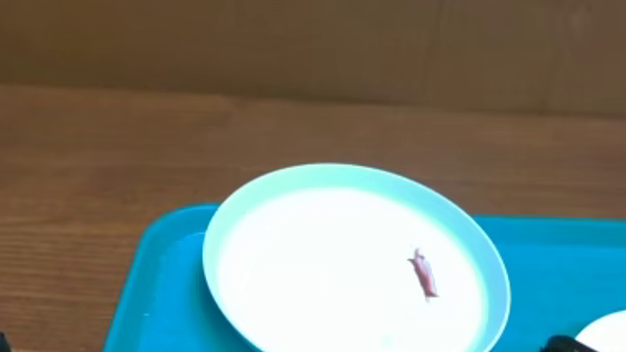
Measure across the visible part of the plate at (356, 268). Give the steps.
True span ≈ 18.1 cm
Edge pixels: (206, 276), (507, 276)
Span in pixels = 507 − 206 = 301 px
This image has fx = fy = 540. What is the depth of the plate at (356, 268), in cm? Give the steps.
Distance from the camera = focal length × true span / span in pixels = 540 × 18.1 / 301 = 32.5 cm
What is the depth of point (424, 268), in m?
0.35
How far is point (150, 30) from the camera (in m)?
0.60
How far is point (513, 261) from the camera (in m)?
0.38
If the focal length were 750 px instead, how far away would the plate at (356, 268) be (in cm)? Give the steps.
Distance from the camera = focal length × true span / span in pixels = 750 × 18.1 / 301 = 45.1 cm
